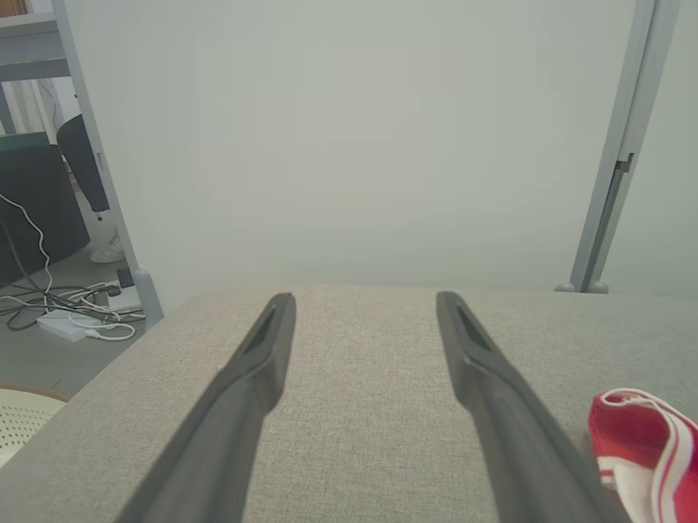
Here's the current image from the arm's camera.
The depth of the point at (286, 189) is 72.3cm.
Between the point at (286, 189) and the point at (211, 304), the distance is 33.8cm.
From where the picture was taken, the point at (279, 466) is about 23.0cm away.
The range from the camera to the point at (678, 51) is 53.7cm.
